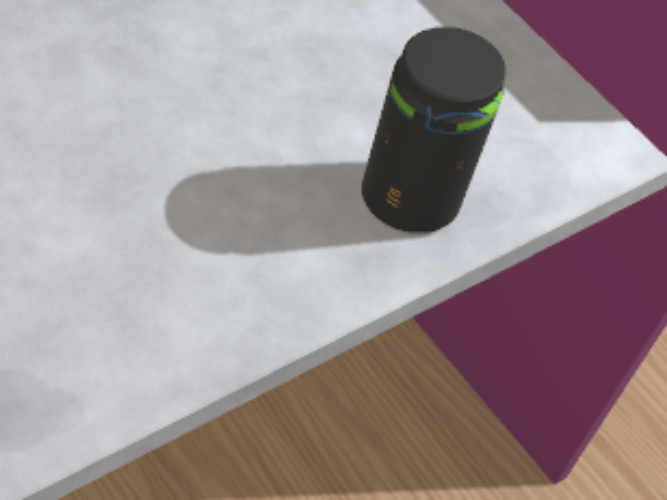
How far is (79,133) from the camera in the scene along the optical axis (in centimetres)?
105.7

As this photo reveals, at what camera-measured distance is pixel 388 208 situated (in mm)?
1027

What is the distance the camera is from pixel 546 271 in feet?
5.10

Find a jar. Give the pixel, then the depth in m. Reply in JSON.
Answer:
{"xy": [432, 128], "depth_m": 0.950}

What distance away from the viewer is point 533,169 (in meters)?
1.11

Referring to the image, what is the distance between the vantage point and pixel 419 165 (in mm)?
981

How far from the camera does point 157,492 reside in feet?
5.30

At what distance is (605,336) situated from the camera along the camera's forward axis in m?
1.51

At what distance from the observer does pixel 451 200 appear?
1019 mm
